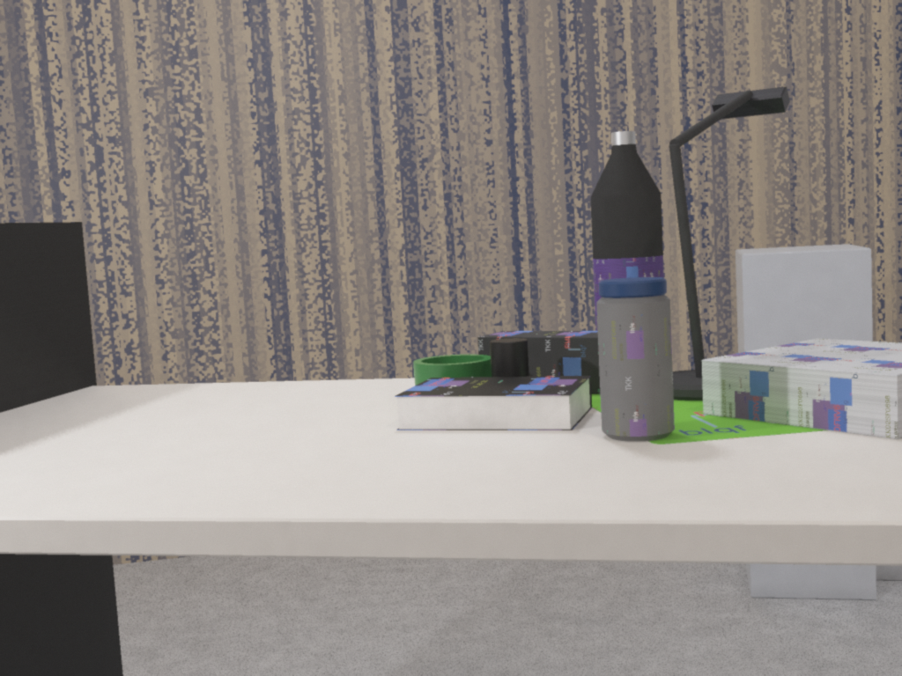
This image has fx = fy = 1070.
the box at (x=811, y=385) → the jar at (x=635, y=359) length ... 0.6 ft
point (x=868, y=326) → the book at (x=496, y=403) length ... 6.2 ft
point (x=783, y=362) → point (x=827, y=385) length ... 0.2 ft
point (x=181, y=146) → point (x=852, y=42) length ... 7.6 ft
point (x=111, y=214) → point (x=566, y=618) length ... 6.1 ft
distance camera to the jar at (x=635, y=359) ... 3.2 ft
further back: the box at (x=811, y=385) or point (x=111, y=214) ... Point (x=111, y=214)
